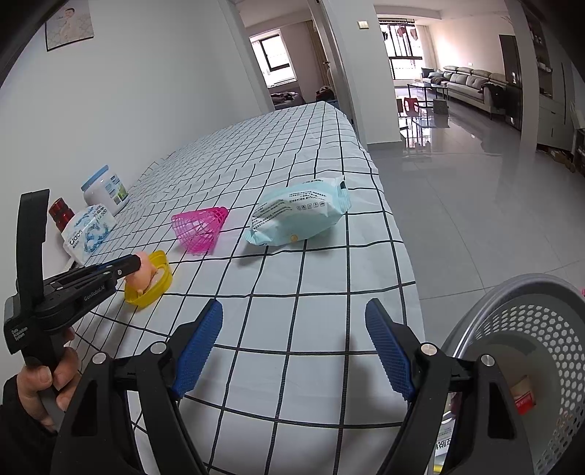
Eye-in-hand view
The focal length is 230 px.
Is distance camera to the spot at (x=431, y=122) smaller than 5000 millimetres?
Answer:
Yes.
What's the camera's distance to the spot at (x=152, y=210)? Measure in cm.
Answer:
41.2 centimetres.
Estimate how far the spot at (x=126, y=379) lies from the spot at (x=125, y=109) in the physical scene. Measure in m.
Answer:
1.140 metres.
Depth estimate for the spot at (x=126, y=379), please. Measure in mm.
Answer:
56 millimetres.
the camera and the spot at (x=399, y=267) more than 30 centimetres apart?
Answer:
No.
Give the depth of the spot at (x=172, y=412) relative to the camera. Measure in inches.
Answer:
1.8 inches.
